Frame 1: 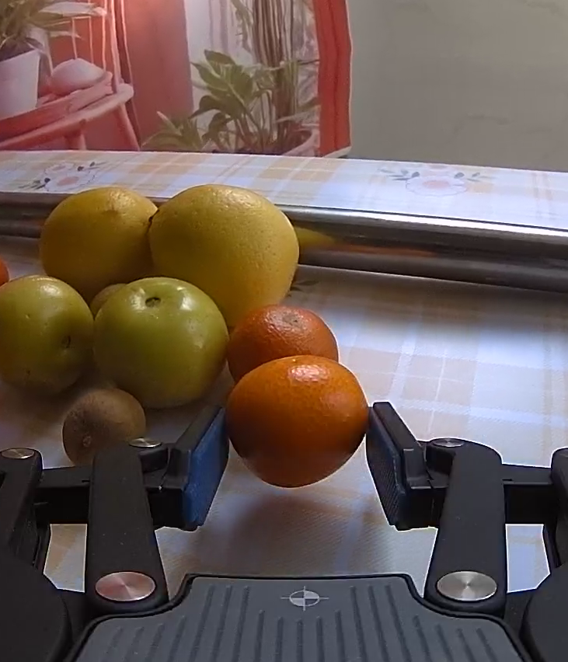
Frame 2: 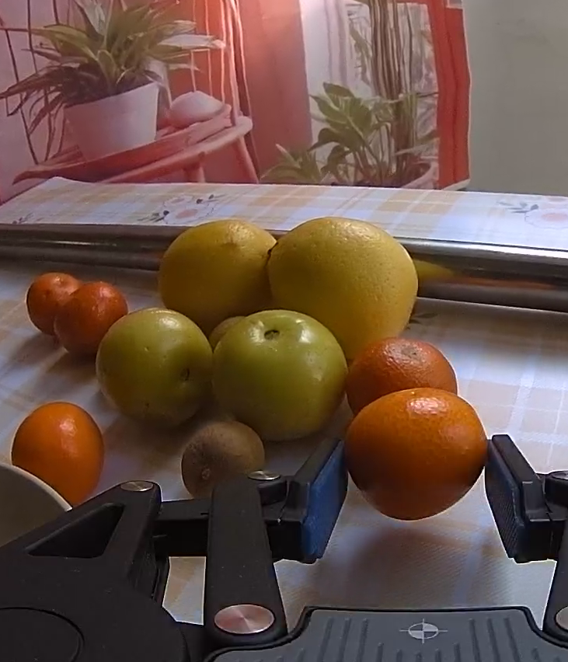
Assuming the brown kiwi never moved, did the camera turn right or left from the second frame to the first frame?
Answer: right
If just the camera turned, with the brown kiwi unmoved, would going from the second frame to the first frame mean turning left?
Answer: no
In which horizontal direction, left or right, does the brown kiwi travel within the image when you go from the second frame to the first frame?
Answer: left
